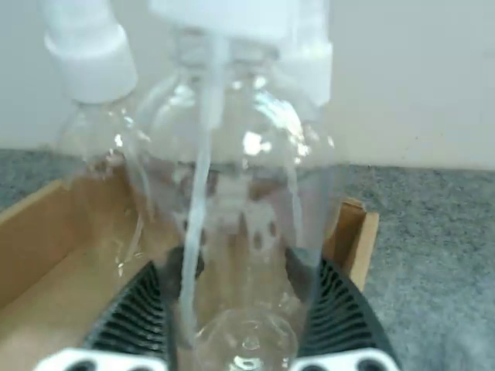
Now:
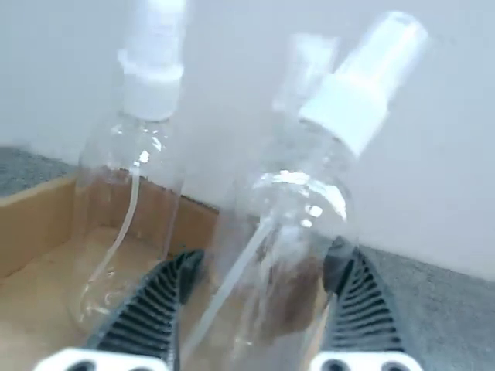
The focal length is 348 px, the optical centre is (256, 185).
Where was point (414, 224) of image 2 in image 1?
[479, 131]
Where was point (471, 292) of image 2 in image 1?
out of view
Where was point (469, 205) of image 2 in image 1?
out of view
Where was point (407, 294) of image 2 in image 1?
[480, 213]
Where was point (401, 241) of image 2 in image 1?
[466, 154]
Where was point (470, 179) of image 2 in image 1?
out of view
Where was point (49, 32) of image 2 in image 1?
[35, 20]
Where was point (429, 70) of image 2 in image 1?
out of view
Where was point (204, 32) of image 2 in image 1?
out of view
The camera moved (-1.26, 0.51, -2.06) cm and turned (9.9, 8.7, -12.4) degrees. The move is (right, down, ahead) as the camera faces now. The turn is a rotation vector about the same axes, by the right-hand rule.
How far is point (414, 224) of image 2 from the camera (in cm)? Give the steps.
In image 1: (479, 131)
Lens distortion: small
Corrected for the turn = (479, 131) rotated by (-9.9, -8.7, 12.4) degrees = (410, 233)
Shift in y = 233 − 224 = 9 px, too small to triangulate
Depth ≈ 29.1 cm
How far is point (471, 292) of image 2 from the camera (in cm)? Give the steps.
In image 1: out of view, so can't triangulate
Depth ≈ 27.8 cm
